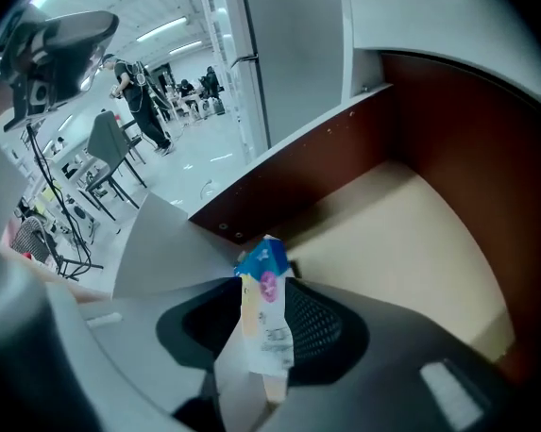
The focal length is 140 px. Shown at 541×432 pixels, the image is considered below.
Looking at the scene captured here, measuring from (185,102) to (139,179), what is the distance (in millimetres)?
4133

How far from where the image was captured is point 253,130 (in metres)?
0.449

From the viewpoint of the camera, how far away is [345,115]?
10.0 cm

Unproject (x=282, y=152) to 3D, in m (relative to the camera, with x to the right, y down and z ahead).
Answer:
(0.011, -0.055, 0.117)

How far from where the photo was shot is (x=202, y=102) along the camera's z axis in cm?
260.3

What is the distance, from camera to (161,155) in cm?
167.8

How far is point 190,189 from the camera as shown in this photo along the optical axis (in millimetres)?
1101

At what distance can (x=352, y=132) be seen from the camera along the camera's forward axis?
11.3cm

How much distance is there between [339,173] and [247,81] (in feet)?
1.375

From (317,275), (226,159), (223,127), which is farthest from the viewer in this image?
(223,127)

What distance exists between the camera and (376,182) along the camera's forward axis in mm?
142

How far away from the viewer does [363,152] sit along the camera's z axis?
131mm

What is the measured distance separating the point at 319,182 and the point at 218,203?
113 millimetres

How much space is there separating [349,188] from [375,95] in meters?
0.102

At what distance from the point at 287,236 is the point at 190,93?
18.393 ft

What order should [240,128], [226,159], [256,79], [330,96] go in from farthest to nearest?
[226,159] → [240,128] → [330,96] → [256,79]

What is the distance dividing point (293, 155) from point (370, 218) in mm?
102

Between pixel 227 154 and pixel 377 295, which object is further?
pixel 227 154

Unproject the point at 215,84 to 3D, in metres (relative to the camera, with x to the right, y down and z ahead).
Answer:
(-1.371, -3.376, 2.670)

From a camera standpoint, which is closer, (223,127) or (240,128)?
(240,128)

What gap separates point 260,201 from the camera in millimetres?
157

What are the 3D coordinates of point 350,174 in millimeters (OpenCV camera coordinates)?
(94, -48, 150)

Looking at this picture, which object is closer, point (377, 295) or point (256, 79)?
point (377, 295)
